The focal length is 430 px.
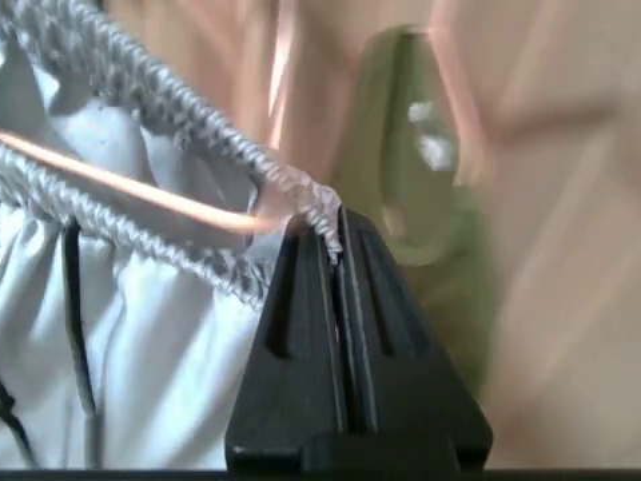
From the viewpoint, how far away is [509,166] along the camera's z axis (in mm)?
412

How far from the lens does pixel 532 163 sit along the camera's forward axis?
1.328 ft

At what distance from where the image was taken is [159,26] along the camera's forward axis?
516 mm

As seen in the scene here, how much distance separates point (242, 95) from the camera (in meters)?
0.547
